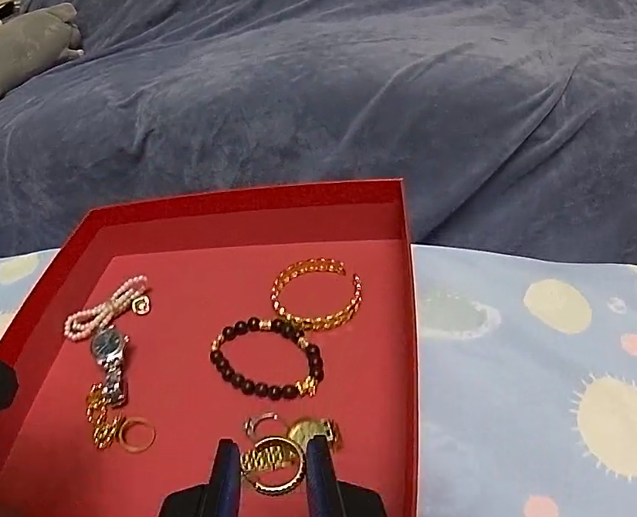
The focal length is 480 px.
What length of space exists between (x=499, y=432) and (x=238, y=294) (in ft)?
0.614

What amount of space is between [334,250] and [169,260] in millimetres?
127

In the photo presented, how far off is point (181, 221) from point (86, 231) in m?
0.077

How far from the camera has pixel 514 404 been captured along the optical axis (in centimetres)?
22.8

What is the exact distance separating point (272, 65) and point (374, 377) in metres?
0.619

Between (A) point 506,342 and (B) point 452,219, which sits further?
(B) point 452,219

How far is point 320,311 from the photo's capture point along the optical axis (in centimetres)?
29.3

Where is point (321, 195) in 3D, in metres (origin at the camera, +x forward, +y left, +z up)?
(0.322, -0.002, 0.043)

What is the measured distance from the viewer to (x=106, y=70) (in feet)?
2.930

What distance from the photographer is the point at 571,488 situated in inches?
7.32

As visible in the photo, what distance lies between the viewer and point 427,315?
11.10 inches

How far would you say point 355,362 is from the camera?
25.9 cm

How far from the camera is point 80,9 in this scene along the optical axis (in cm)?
115.1

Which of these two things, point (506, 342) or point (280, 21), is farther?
point (280, 21)

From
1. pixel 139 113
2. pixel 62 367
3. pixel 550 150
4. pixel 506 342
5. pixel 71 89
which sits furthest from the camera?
pixel 71 89

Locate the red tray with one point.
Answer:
(406, 370)

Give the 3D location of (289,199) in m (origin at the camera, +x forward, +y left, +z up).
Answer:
(0.326, 0.019, 0.041)

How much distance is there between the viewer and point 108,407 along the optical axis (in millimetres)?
253
